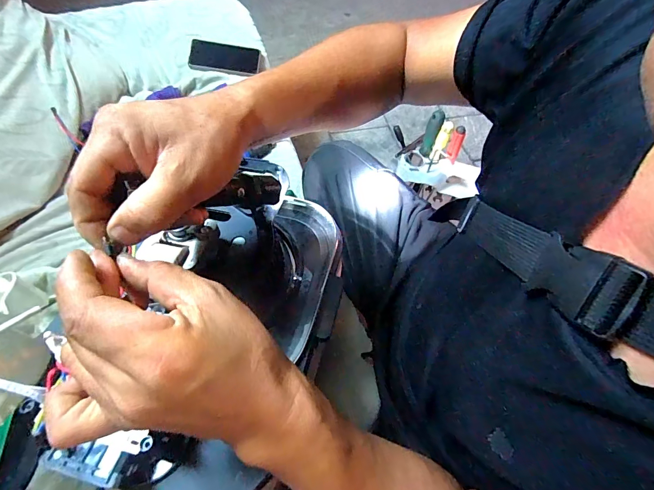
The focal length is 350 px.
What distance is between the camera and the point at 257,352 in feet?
0.68

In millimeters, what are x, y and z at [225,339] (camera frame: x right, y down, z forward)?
(-57, 53, 195)

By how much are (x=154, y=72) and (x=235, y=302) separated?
0.82 m

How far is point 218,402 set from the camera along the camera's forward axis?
0.19 metres

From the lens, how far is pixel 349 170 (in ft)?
1.88

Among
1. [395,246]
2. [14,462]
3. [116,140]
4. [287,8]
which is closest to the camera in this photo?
[116,140]

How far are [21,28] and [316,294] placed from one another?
840 mm

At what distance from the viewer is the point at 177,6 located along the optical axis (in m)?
0.89

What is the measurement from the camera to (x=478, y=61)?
0.30 m

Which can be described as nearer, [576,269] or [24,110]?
[576,269]

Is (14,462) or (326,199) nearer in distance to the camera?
(14,462)

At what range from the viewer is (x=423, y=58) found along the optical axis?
338 millimetres

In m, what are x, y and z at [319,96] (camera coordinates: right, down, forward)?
(-0.007, -0.137, 0.321)

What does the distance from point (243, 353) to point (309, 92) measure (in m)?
0.23

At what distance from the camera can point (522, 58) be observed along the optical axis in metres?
0.27

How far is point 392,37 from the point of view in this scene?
350 mm

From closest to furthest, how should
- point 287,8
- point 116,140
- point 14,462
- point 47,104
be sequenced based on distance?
1. point 116,140
2. point 14,462
3. point 47,104
4. point 287,8

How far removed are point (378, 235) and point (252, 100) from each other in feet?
1.10

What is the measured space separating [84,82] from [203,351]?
2.721 ft

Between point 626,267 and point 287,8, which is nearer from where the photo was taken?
point 626,267

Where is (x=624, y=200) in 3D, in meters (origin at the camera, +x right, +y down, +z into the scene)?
(0.149, -0.022, 0.174)

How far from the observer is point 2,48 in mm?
662

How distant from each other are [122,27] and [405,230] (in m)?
0.87
